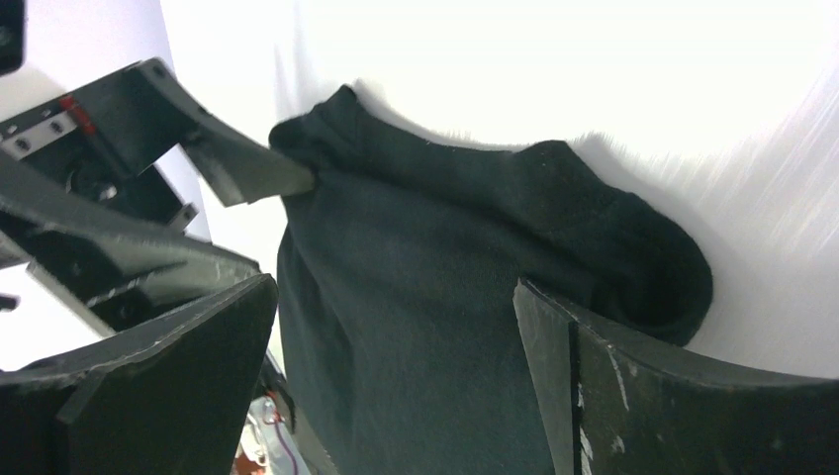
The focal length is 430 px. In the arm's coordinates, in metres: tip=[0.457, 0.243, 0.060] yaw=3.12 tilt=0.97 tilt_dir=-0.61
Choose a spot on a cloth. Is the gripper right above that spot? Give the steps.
Cloth: pixel (394, 289)
Spot straight below the gripper: (472, 256)
Error right in the picture ≈ -0.049 m
Error up in the picture ≈ -0.035 m
Picture right, in the arm's axes = (cos(yaw), sin(yaw)) = (cos(3.12), sin(3.12)) = (-1.000, 0.022)
Picture up, in the arm's axes = (-sin(yaw), cos(yaw)) = (-0.022, -1.000)
Move = error right × picture right + error up × picture up = -0.049 × (-1.000, 0.022) + (-0.035) × (-0.022, -1.000) = (0.050, 0.034) m
Goal = tip + move = (0.457, 0.243) + (0.050, 0.034) = (0.507, 0.277) m
Length of the move = √(0.050² + 0.034²) = 0.060 m
Lined up (within 0.02 m)? 0.060 ≥ 0.02, so no
